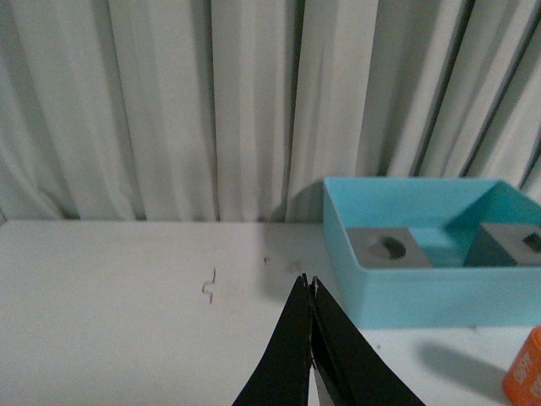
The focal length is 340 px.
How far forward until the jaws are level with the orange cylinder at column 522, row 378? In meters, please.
about 0.124 m
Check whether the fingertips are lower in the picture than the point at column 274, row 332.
no
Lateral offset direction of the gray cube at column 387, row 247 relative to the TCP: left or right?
right
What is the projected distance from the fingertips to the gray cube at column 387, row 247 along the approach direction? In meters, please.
about 0.286 m
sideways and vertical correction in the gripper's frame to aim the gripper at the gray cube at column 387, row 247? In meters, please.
0.149 m to the right, 0.201 m down
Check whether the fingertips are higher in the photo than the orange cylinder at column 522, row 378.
yes
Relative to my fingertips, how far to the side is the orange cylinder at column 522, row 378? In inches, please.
9.5 in to the right
